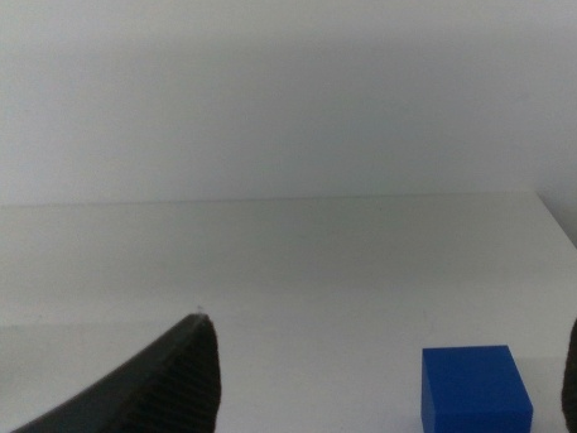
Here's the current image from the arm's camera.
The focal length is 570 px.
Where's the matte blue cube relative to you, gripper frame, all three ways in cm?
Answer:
5 right, 13 down and 15 forward
